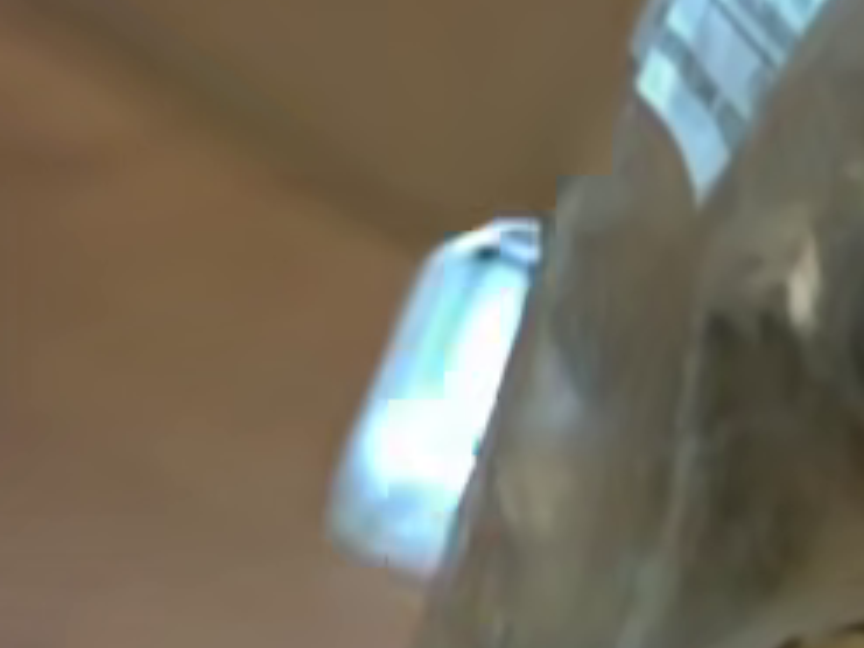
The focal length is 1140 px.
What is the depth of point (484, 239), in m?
0.46
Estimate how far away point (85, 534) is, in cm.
44.1
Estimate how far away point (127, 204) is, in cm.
53.7
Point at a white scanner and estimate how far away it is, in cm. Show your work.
Pixel: (425, 401)
Edges: (374, 562), (485, 227)
Apparent size = √((485 - 374)² + (562 - 227)²) = 353 px
Actual size ≈ 14.3 cm
Distance = focal length × actual size / apparent size = 1140 × 14.3 / 353 = 46.2 cm
